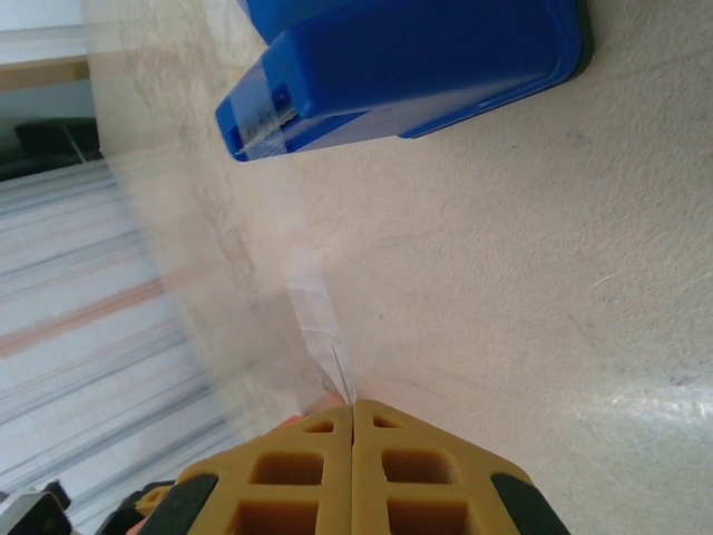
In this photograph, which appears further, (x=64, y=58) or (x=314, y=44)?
(x=64, y=58)

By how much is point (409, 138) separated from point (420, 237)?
37mm

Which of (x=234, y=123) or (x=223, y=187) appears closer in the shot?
(x=234, y=123)

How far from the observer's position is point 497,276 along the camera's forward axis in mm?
141

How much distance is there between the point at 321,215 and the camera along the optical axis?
0.221 meters

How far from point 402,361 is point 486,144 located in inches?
4.64

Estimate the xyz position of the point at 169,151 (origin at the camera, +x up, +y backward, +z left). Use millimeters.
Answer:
(108, -416, 175)

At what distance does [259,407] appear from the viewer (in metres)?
0.527

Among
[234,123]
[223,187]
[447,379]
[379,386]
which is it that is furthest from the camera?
[223,187]

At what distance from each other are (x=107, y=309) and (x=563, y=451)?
86.2 cm

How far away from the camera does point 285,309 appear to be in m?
0.316

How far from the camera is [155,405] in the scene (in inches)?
32.55

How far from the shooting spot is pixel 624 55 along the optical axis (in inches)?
3.53

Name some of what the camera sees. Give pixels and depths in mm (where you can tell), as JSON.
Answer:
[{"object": "blue tape dispenser", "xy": [412, 67], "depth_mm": 73}, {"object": "clear tape strip", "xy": [318, 317]}]

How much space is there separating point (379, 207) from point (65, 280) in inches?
32.41

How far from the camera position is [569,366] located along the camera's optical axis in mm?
131

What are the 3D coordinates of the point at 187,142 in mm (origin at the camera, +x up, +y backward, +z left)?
(101, -358, 136)

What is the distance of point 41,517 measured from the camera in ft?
1.017
